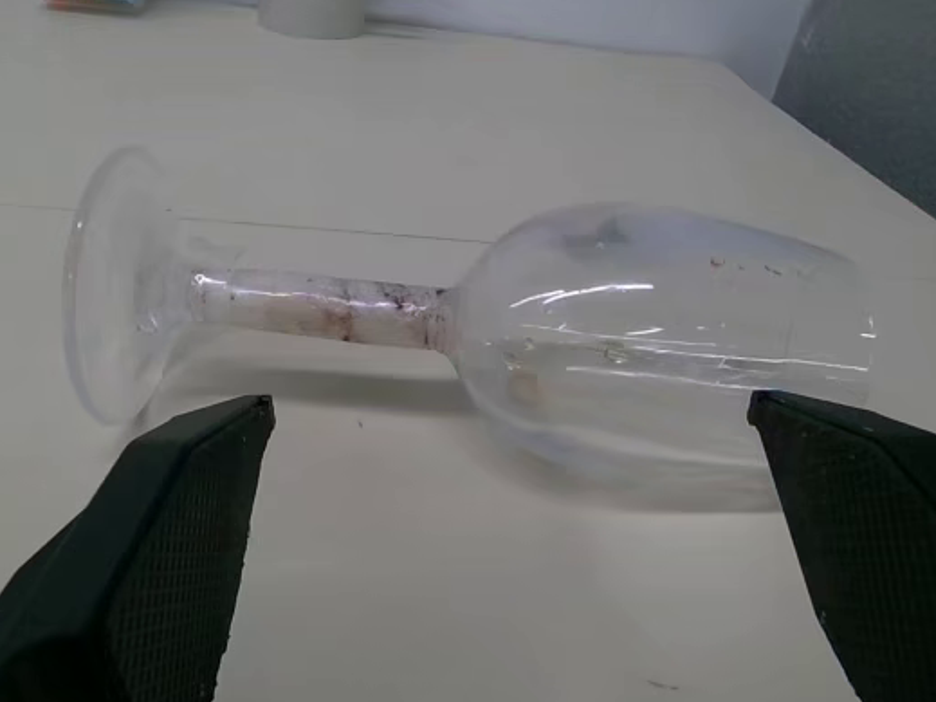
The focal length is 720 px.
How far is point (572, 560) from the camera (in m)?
0.18
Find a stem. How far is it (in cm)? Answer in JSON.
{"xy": [339, 309], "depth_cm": 19.1}
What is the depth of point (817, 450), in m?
0.09
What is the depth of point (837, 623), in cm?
8.1
